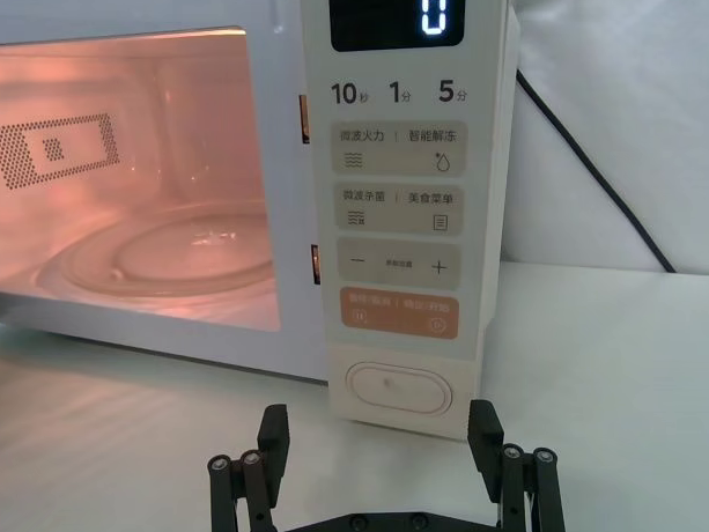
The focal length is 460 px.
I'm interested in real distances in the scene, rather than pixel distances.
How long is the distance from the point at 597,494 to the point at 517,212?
12.79 inches

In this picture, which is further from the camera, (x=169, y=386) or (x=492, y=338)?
(x=492, y=338)

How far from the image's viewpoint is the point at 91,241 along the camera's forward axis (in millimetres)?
462

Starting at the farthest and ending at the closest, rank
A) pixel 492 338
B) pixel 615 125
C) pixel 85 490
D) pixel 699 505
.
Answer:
pixel 615 125
pixel 492 338
pixel 85 490
pixel 699 505

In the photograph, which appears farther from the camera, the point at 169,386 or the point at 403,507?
the point at 169,386

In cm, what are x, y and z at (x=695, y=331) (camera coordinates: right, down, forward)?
(27.7, 5.3, 36.5)

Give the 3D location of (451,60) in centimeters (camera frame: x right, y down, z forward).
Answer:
(3.8, -8.0, 17.6)

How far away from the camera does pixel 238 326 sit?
291 millimetres

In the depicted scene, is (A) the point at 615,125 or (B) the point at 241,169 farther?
(B) the point at 241,169

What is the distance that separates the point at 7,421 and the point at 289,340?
8.14 inches

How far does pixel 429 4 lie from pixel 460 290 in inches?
4.74

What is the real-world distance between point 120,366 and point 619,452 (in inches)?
13.65

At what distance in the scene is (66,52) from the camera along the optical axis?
0.43 m

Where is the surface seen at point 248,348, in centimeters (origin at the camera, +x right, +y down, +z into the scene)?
(-6.7, 5.3, 29.0)

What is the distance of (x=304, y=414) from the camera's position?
0.30m

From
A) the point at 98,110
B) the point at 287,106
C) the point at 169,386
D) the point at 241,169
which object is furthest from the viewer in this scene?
the point at 241,169

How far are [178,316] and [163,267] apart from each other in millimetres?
106

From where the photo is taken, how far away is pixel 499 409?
0.29 m

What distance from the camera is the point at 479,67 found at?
0.573 ft

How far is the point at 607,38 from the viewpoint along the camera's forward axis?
0.40 meters

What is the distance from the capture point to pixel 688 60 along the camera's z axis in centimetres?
38.5

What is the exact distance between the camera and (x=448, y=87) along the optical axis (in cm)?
18.1

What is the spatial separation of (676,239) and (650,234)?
0.02 metres
